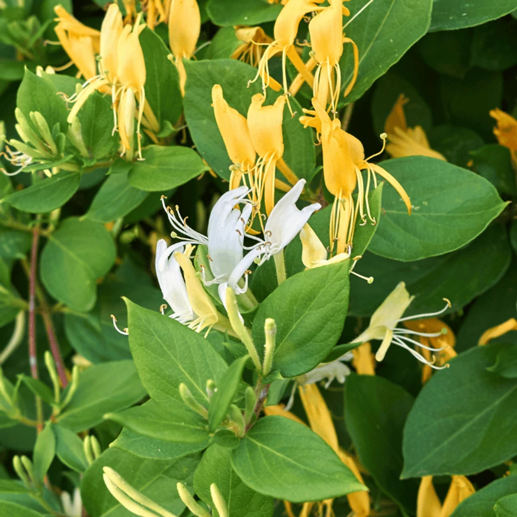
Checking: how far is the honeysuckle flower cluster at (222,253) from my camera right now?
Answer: 20.7 centimetres
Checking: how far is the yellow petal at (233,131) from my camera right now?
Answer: 22.2 centimetres
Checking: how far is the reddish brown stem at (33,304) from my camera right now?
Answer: 33.3 centimetres
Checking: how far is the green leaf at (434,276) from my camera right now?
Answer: 29.0 centimetres
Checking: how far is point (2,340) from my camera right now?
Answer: 36.4 centimetres
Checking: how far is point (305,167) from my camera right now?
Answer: 24.2 centimetres
